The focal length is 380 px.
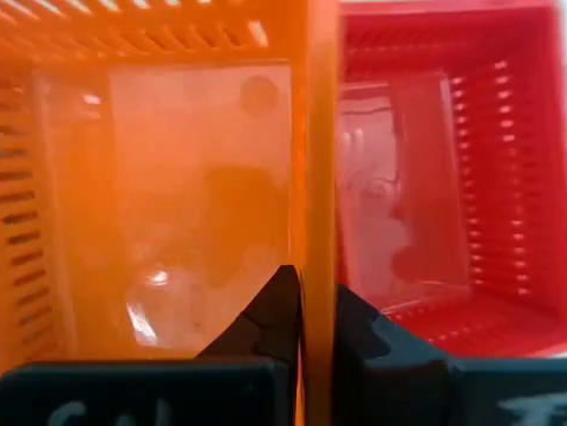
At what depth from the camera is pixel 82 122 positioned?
0.655 feet

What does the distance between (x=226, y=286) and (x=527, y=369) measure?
182mm

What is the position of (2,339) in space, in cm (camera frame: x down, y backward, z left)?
(6.1, -17.6, 13.7)

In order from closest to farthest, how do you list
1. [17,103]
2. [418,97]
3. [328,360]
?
[328,360], [17,103], [418,97]

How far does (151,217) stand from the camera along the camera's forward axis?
0.205 meters

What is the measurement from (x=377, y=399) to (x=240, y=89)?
176 millimetres

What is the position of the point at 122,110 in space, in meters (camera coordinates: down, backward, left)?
(-0.055, -0.200, 0.086)

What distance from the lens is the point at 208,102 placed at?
200mm

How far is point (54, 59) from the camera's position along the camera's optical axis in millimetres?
190

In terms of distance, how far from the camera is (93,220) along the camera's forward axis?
20.5 cm

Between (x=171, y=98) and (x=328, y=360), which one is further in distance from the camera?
(x=171, y=98)

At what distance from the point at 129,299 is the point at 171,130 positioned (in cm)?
9.6

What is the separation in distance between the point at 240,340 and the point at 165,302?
0.519 ft

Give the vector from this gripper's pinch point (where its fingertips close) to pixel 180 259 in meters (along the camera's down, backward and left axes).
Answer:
(0.005, -0.097, 0.061)

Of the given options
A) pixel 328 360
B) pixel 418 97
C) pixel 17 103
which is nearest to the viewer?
pixel 328 360

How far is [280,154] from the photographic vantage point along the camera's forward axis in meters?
0.204

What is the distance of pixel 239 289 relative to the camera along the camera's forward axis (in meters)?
0.208

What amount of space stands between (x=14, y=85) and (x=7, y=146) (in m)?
0.032

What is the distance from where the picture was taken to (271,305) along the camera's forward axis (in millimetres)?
79

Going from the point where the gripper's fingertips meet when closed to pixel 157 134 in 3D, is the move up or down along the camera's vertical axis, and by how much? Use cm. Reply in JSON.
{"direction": "up", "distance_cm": 6.2}

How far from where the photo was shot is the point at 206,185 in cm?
20.4

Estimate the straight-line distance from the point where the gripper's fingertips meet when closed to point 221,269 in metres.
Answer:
0.106

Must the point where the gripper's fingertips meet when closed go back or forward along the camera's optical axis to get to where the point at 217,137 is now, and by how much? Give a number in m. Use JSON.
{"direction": "forward", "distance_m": 0.092}

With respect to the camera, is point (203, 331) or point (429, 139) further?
point (429, 139)

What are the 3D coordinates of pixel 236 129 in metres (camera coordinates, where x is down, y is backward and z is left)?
(-0.044, -0.202, 0.025)

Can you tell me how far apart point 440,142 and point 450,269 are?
95 mm

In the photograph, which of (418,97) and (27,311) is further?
(418,97)
